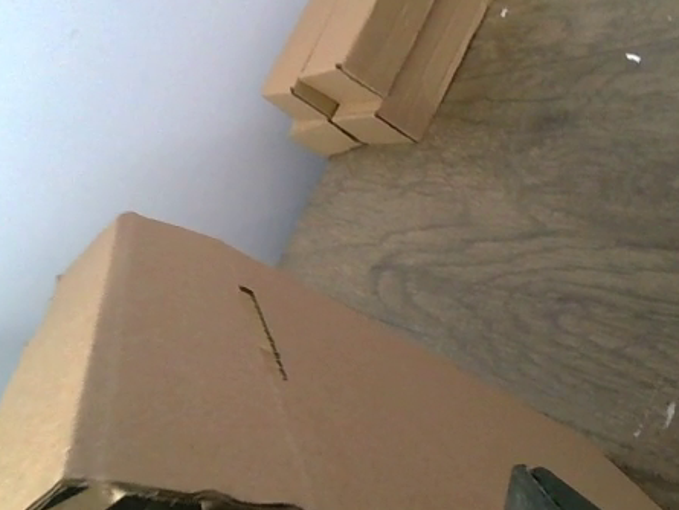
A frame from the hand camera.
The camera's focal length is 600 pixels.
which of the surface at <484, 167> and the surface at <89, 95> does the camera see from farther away surface at <89, 95>
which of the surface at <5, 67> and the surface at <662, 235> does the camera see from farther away surface at <5, 67>
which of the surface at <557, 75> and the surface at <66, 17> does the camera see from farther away surface at <66, 17>
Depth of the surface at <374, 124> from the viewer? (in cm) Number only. 56.6
